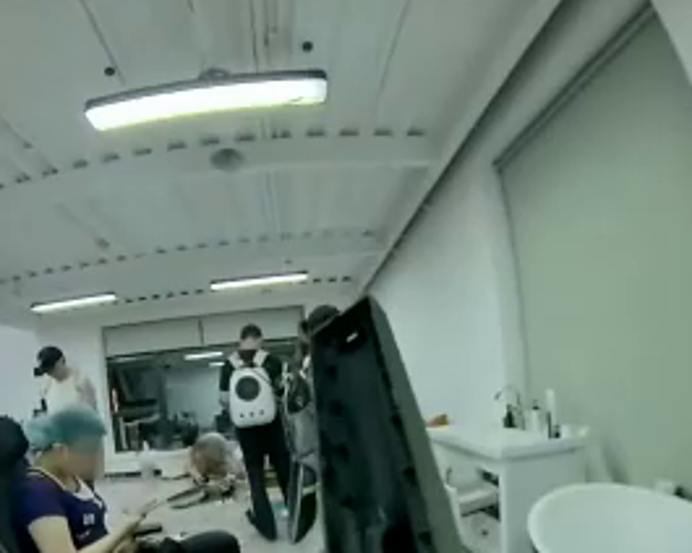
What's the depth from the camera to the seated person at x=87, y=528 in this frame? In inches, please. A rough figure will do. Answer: Approximately 36 inches
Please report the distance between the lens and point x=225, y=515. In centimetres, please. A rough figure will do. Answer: Approximately 290 centimetres
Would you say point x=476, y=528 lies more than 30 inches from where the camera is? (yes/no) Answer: Yes
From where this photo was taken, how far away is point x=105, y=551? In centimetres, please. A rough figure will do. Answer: Approximately 88 centimetres
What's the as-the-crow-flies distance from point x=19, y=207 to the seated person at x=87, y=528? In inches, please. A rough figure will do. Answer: Approximately 109 inches
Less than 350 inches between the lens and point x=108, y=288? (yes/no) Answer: Yes
